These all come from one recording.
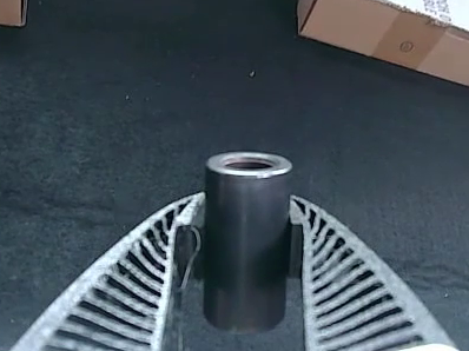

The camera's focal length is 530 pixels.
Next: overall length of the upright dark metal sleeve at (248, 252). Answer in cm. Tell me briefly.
4.1 centimetres, roughly.
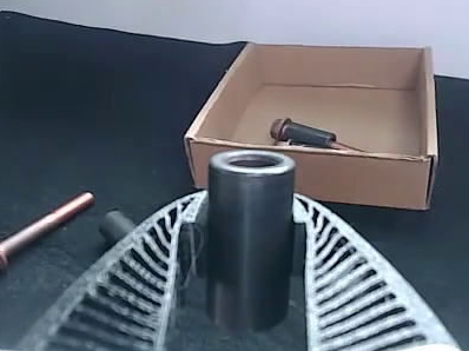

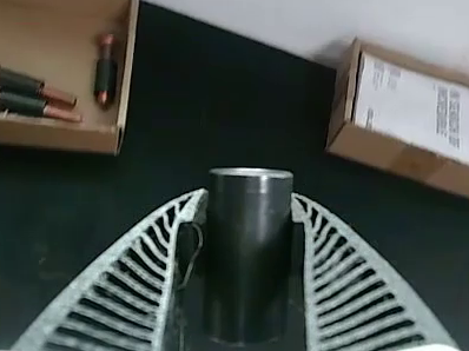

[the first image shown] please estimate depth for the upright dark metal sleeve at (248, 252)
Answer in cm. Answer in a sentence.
Its depth is about 12.0 centimetres.
